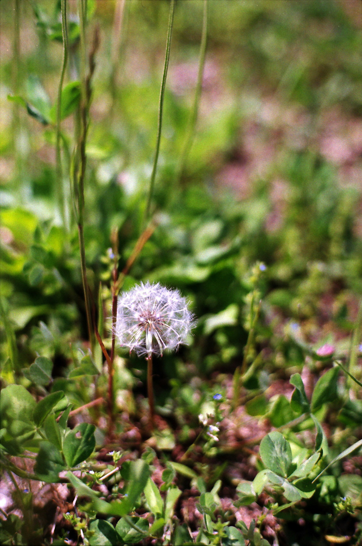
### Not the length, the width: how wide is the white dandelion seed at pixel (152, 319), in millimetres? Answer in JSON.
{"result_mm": 39}

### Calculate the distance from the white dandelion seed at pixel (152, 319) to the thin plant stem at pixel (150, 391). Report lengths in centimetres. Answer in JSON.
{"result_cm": 4.5}

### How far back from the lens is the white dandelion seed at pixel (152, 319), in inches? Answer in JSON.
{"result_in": 11.5}

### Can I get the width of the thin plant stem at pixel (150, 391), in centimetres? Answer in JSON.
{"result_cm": 0.3}

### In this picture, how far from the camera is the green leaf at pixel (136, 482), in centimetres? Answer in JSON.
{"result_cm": 25.6}

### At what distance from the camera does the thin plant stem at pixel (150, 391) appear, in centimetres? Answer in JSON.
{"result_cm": 31.2}

